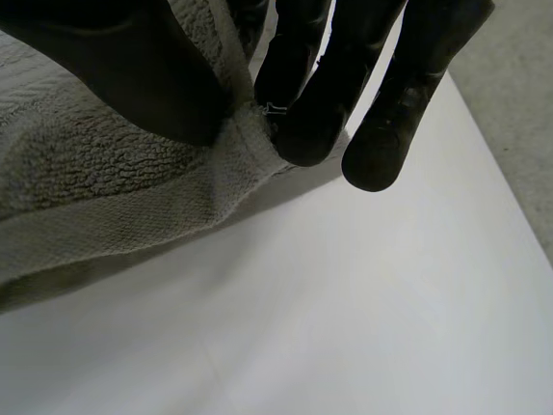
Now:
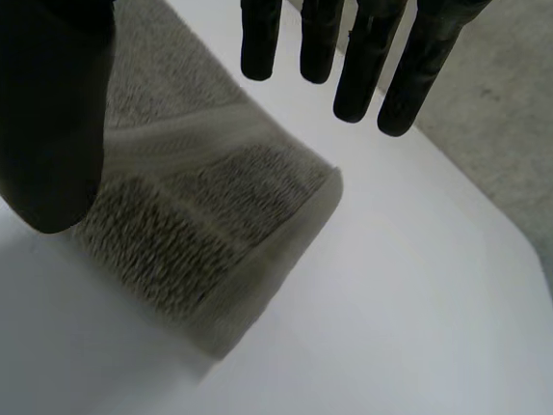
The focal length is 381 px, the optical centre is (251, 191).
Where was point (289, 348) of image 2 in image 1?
[196, 344]
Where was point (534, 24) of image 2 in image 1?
out of view
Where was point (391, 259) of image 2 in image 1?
[365, 285]
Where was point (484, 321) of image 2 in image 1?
[449, 378]
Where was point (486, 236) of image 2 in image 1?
[509, 289]
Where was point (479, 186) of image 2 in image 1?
[536, 230]
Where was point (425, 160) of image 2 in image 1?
[477, 186]
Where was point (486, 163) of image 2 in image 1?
out of view
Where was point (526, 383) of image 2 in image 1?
out of view
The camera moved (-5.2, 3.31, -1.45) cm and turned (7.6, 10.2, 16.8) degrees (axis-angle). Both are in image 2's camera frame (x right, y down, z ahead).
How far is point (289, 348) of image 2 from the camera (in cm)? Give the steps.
Match in image 1: (196, 344)
Lens distortion: small
Corrected for the turn = (196, 344) rotated by (-7.6, -10.2, -16.8) degrees = (179, 433)
Shift in x = 179 - 289 = -110 px
Pixels from centre = 179 - 251 = -72 px
Depth = (focal length * move right - pixels from centre * move ahead) / shift = (381 * (-5.2) - (-72) * (-1.45)) / (-110) = (-1981.2 - 104.4) / (-110) = -2085.6 / (-110) = 19.0 cm
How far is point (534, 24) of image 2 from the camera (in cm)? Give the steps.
Match in image 1: out of view, so can't triangulate
Depth by eye: about 51.2 cm
